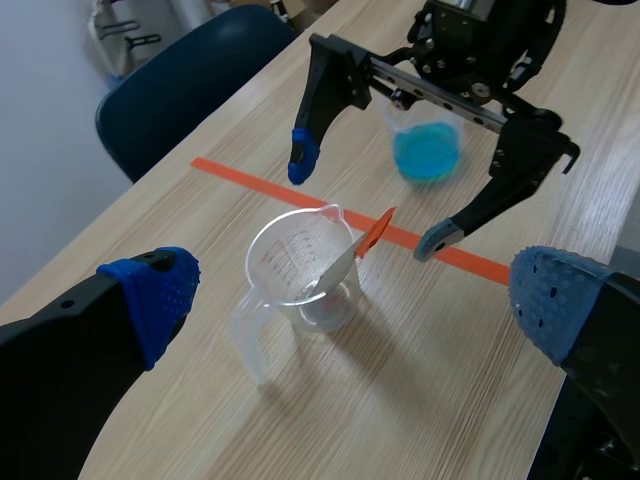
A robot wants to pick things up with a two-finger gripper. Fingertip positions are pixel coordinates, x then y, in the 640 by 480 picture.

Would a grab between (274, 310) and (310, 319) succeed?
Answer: No

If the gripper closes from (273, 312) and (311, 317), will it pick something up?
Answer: No

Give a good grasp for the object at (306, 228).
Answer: [[280, 332], [303, 297]]

